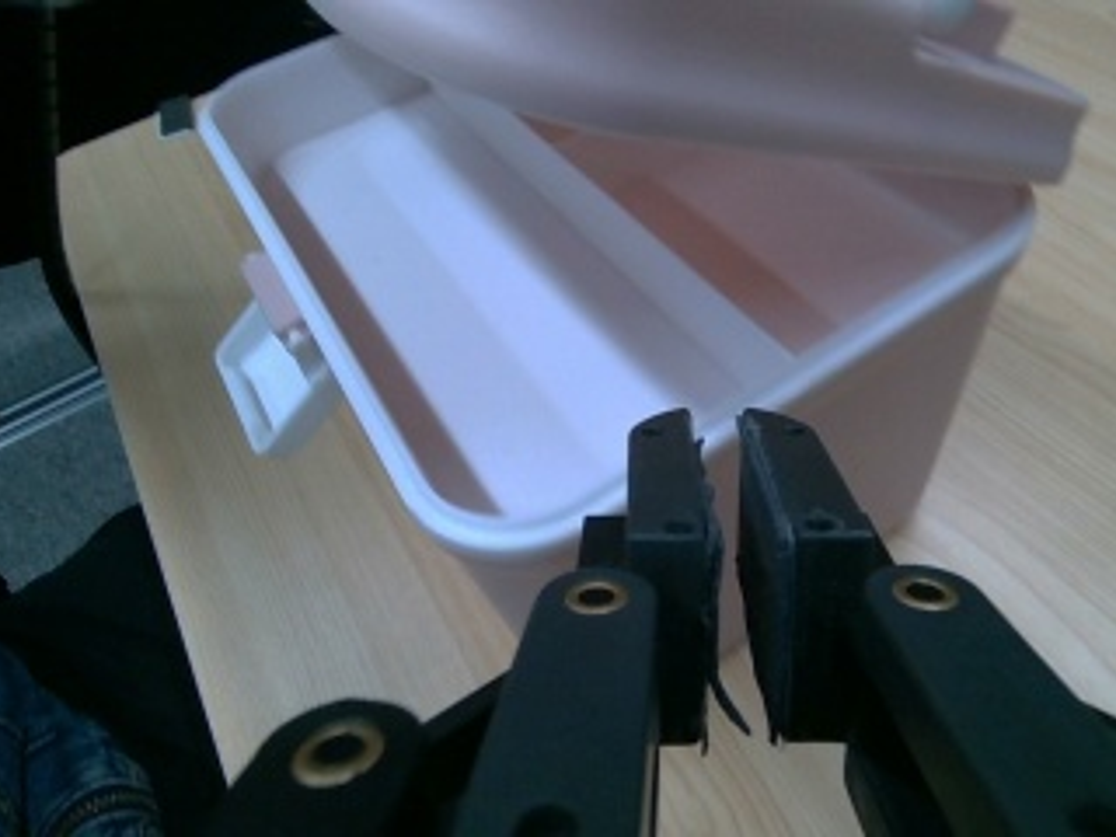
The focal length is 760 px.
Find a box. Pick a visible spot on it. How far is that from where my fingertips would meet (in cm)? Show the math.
Where the fingertips would meet: at (714, 462), depth ≈ 11.2 cm
Box: at (556, 280), depth ≈ 21.3 cm
Forward = object depth - fingertip depth = 21.3 - 11.2 = 10.1 cm
Right of the fingertips ≈ -3.6 cm
Down from the fingertips ≈ -4.5 cm
Total distance = √(forward² + right² + down²) = √(10.1² + (-3.6)² + (-4.5)²) = 11.6 cm
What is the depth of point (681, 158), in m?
0.236
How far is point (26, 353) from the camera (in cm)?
130.5
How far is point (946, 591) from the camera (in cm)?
6.9
